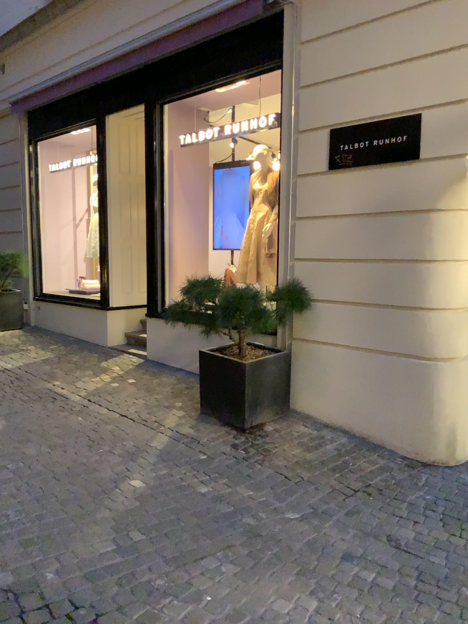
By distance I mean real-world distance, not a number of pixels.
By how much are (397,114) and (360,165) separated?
18.5 inches

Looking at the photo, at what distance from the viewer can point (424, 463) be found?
3926 millimetres

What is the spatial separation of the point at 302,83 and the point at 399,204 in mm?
1495

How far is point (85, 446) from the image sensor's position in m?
3.81

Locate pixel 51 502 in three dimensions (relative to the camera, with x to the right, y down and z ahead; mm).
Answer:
(-1031, 1117, 2926)

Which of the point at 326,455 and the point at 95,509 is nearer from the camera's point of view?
the point at 95,509

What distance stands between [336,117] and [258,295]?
1.70 meters

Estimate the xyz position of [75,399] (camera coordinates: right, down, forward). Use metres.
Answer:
(-1.49, 0.90, 4.89)

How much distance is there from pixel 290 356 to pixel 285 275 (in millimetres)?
754

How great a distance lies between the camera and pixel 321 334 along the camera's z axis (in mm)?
4617

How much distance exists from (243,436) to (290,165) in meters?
2.44

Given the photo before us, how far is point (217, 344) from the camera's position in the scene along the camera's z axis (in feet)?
15.3

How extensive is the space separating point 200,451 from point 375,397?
1.52 meters

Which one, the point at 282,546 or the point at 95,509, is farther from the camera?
the point at 95,509

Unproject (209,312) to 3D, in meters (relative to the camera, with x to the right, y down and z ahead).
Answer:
(-0.19, 0.06, 4.19)

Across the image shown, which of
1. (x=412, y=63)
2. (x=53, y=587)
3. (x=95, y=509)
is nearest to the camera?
(x=53, y=587)

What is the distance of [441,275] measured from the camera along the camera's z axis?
12.7 feet

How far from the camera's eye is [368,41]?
13.6ft

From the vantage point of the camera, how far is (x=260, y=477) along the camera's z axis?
352 centimetres

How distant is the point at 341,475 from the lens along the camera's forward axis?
3639 millimetres

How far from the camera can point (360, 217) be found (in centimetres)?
429

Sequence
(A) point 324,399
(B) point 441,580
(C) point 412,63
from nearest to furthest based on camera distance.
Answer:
(B) point 441,580
(C) point 412,63
(A) point 324,399

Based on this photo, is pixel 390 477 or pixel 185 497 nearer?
pixel 185 497
